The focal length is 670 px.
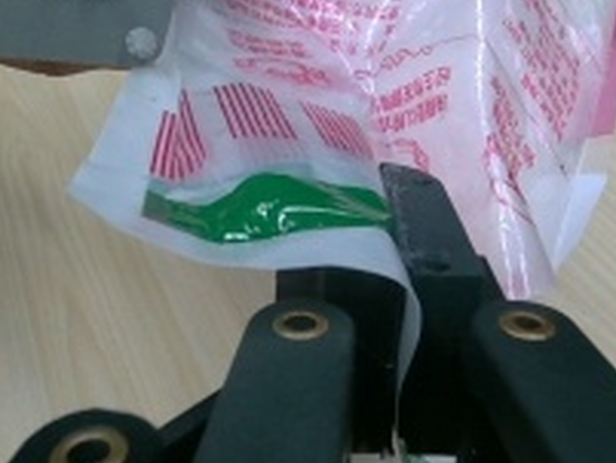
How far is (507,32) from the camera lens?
15.5 centimetres

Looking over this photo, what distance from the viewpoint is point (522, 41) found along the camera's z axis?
158mm

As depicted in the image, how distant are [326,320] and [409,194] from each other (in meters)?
0.037

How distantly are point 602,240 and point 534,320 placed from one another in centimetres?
28.3

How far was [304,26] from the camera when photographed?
0.510 feet

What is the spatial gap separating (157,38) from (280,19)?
45 mm

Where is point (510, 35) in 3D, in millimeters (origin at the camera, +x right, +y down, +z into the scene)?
(48, -47, 155)

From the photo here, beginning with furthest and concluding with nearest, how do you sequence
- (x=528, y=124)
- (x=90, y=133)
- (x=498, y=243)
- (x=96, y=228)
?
1. (x=90, y=133)
2. (x=96, y=228)
3. (x=528, y=124)
4. (x=498, y=243)

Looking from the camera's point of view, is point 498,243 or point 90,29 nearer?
point 90,29

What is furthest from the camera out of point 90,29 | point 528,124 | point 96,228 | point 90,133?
point 90,133

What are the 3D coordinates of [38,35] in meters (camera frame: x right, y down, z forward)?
(-0.046, -0.034, 0.111)

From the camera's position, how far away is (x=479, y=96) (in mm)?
147

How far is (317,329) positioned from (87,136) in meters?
0.330

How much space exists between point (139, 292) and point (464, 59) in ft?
0.671

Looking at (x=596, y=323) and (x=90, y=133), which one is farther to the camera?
(x=90, y=133)

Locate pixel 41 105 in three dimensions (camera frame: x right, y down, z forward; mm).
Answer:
(-156, -74, 386)

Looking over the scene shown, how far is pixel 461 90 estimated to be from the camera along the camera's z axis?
14.8 cm

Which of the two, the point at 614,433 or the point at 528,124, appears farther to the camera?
the point at 528,124

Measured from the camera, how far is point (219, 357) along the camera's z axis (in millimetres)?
287

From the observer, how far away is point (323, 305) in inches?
3.01

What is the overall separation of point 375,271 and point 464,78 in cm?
8.4

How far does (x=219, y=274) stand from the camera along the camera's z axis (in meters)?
0.314

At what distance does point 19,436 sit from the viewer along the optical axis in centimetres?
26.4
